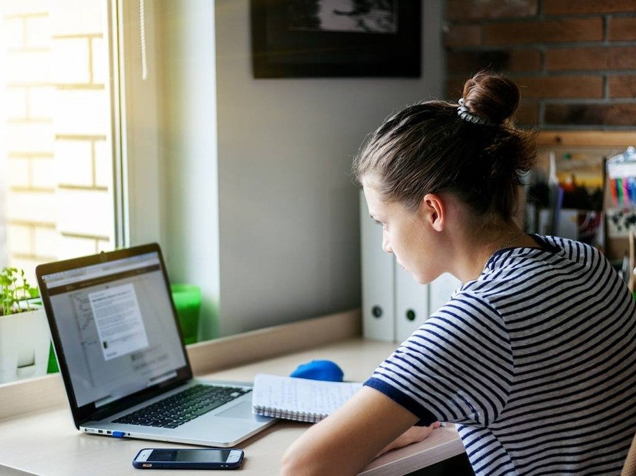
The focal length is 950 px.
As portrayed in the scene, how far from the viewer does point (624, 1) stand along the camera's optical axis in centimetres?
236

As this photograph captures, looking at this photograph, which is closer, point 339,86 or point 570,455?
point 570,455

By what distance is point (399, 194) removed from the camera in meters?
1.38

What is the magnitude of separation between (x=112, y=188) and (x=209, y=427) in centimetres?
72

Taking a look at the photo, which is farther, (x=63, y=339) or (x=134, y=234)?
(x=134, y=234)

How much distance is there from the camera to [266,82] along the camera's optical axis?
7.39 ft

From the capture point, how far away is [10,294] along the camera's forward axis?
1.86 meters

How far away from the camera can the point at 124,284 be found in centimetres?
182

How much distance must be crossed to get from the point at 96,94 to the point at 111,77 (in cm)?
5

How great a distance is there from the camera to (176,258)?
2255 mm

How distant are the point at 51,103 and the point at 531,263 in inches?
46.1

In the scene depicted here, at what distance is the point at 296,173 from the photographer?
2.36 meters

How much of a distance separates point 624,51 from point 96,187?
1.33 metres

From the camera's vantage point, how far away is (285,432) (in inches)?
63.6

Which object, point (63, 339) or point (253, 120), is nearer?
point (63, 339)

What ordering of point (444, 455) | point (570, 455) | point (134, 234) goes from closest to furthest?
1. point (570, 455)
2. point (444, 455)
3. point (134, 234)

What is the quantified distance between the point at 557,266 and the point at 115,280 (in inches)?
34.8

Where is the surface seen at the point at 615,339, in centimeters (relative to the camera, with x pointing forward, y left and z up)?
(126, -39, -13)

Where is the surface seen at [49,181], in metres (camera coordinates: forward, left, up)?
(2.02, 0.57, 0.12)

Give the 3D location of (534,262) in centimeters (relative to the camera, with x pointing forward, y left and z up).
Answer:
(126, -29, -3)

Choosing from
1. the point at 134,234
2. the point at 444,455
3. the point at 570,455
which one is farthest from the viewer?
the point at 134,234

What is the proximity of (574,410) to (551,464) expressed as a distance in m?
0.08

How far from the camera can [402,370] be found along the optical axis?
119 cm
